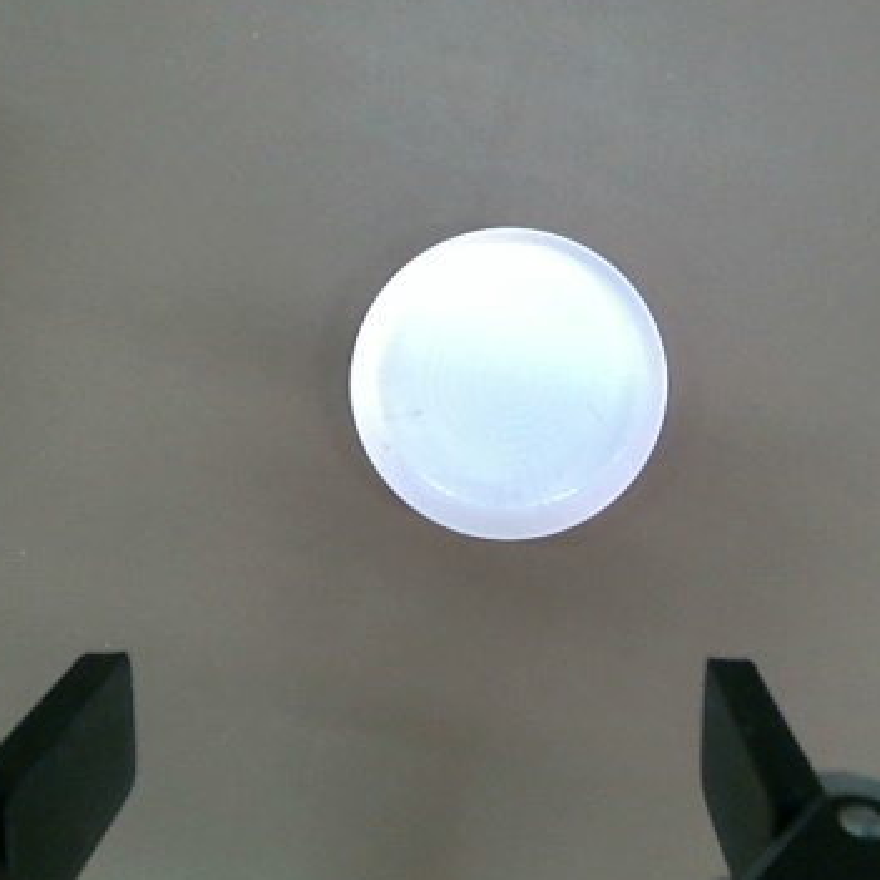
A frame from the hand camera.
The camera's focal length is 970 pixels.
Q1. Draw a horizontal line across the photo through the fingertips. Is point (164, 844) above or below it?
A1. below

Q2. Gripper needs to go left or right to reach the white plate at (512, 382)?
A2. right

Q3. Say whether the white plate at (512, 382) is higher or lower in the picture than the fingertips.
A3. higher

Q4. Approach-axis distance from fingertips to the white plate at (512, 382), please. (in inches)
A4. 16.2 in

